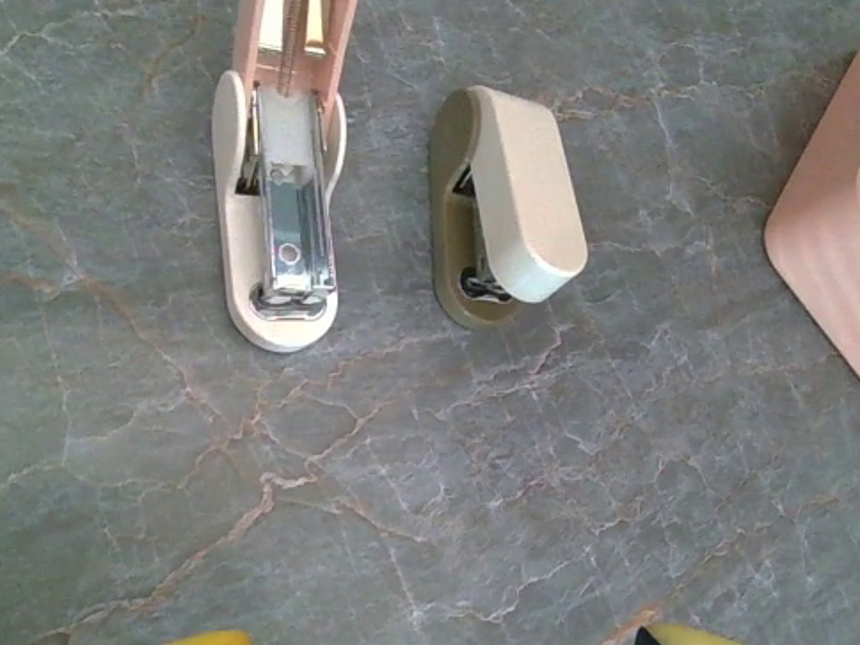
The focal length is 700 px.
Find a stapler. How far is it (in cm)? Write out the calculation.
Pixel: (278, 109)
Opposite edges: (214, 156), (342, 166)
Size in pixels = √((342 − 214)² + (166 − 156)²) = 128 px
Real size ≈ 3.2 cm
Depth = focal length × real size / size in pixels = 700 × 3.2 / 128 = 17.5 cm
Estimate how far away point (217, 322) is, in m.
0.17
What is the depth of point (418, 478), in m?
0.20
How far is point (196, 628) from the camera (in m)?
0.16
